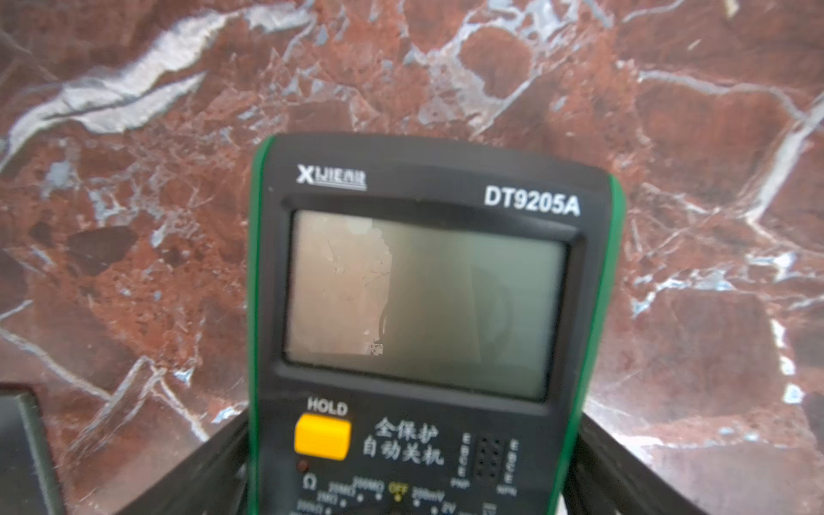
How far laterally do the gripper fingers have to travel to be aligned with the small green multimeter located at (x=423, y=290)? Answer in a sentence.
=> Compared with the fingertips, the small green multimeter located at (x=423, y=290) sits off to the side by 0.003 m to the right.
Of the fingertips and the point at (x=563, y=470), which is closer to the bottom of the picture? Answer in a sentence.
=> The point at (x=563, y=470) is nearer the bottom of the picture than the fingertips.
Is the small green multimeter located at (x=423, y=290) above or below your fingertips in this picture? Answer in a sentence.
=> In the picture, the small green multimeter located at (x=423, y=290) is above the fingertips.
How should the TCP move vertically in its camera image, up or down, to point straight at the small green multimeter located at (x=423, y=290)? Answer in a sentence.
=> To face the small green multimeter located at (x=423, y=290) head-on, the arm should shift in its camera frame up.
